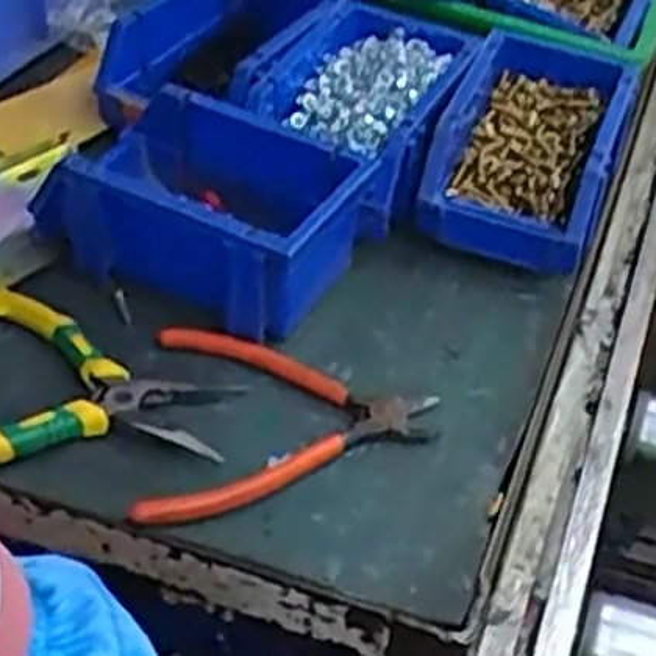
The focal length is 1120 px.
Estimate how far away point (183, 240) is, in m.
0.578
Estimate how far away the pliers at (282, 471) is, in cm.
54.7
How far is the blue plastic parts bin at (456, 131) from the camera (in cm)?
70.1
